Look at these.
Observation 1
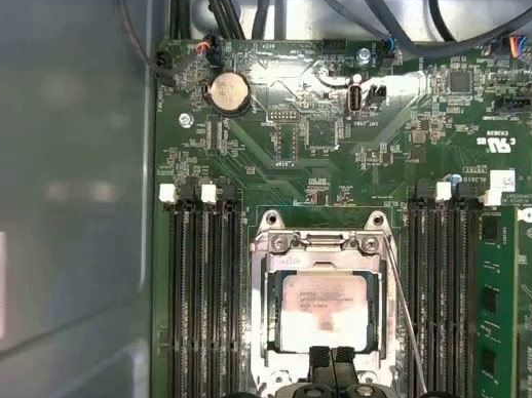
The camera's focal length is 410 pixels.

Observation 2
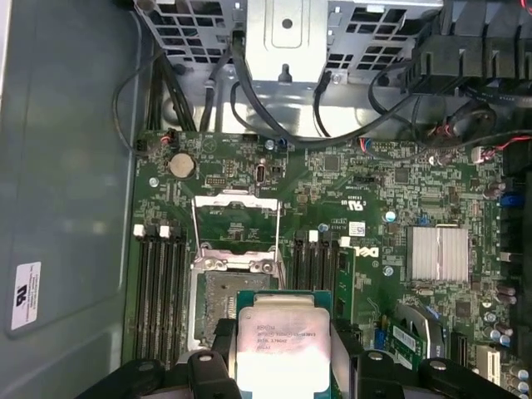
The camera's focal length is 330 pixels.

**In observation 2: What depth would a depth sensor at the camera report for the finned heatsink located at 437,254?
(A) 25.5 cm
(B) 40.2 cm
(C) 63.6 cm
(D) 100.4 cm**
A

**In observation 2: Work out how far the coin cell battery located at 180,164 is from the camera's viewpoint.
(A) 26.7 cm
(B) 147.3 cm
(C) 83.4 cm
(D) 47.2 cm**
A

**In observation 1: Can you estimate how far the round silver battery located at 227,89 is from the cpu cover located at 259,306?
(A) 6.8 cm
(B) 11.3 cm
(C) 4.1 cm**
B

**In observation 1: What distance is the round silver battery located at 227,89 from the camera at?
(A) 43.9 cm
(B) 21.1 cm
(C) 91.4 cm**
B

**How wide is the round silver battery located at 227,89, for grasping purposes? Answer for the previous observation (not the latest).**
2.3 cm

